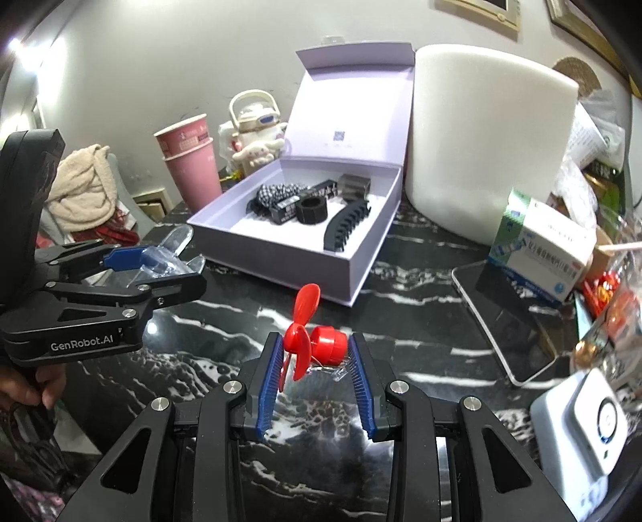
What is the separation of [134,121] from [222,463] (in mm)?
1159

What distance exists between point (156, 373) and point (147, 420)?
0.620ft

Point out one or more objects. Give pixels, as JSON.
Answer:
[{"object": "red propeller", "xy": [309, 341]}]

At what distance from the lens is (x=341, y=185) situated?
35.6 cm

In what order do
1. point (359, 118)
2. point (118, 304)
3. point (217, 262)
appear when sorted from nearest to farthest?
point (118, 304)
point (217, 262)
point (359, 118)

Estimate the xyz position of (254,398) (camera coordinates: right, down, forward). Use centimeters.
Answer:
(-2.0, 4.0, 7.1)

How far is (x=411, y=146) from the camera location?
0.324 m

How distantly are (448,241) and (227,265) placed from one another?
0.286 meters

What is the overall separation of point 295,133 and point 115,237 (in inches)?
31.77

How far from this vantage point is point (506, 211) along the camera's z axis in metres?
0.201

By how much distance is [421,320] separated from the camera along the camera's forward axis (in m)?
0.212

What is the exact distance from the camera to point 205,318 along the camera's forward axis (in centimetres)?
24.3

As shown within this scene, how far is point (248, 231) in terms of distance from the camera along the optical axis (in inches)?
13.55

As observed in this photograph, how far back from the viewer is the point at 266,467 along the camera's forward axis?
0.136 meters

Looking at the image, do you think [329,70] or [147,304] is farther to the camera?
[329,70]

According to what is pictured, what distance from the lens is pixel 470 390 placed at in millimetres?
156

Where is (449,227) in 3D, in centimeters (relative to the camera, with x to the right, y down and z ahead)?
(18.1, -6.3, 29.8)

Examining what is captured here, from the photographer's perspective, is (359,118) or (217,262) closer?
(217,262)
